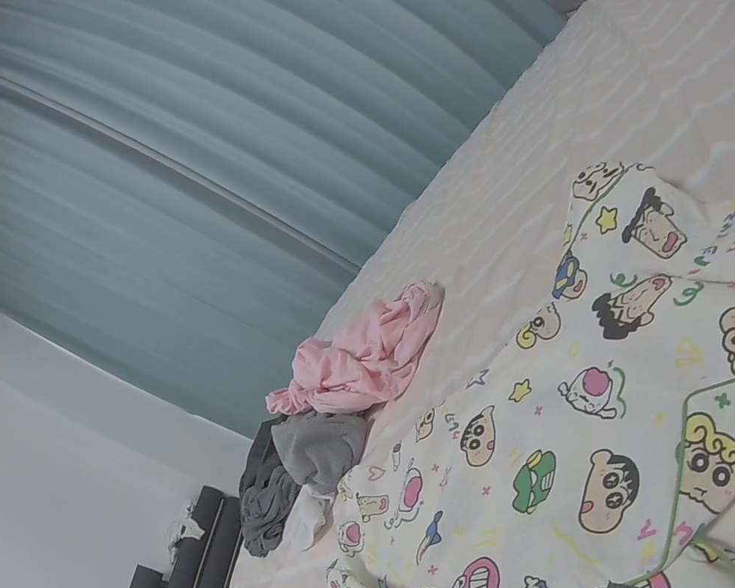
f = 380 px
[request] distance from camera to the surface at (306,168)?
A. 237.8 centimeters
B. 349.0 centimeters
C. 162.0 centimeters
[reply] C. 162.0 centimeters
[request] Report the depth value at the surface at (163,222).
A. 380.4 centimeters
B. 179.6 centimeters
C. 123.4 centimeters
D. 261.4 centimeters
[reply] B. 179.6 centimeters
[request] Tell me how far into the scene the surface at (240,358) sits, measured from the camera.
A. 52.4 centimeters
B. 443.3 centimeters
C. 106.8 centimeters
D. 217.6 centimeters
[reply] D. 217.6 centimeters
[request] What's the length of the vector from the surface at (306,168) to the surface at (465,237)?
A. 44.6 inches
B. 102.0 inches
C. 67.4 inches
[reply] A. 44.6 inches
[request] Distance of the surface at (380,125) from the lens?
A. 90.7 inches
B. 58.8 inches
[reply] B. 58.8 inches
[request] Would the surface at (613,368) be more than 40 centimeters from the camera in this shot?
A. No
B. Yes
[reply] A. No
